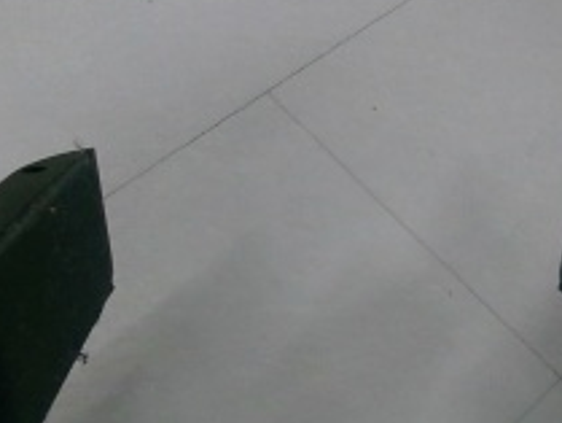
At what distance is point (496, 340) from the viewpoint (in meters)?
0.119

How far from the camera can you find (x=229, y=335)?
0.121 meters

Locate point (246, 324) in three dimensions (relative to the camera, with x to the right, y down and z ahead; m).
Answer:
(-0.007, 0.024, 0.122)

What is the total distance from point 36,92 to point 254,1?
0.207ft

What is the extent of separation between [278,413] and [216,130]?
0.227 ft

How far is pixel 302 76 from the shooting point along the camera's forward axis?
15.2cm

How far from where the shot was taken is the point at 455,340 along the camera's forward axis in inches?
4.69

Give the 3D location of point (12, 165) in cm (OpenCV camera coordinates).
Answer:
(-6.4, -1.1, 14.2)

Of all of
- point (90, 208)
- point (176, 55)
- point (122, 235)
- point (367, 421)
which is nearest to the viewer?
point (90, 208)

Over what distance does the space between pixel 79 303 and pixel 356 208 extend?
68mm

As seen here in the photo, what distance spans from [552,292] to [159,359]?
0.085 m

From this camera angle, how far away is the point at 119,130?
0.146m

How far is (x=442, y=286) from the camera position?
4.92 inches

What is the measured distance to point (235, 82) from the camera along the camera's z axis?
0.153m

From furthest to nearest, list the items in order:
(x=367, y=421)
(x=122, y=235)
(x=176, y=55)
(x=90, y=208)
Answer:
(x=176, y=55), (x=122, y=235), (x=367, y=421), (x=90, y=208)

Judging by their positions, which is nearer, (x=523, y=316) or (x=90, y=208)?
(x=90, y=208)

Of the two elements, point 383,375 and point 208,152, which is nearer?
point 383,375

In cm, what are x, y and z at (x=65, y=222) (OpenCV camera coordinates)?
(-3.1, 0.2, 8.4)

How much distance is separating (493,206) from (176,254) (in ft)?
0.240

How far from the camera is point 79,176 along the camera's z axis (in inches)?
3.49

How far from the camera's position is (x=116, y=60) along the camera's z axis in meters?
0.157

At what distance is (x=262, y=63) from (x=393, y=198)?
5.1 centimetres

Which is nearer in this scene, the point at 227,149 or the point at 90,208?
the point at 90,208
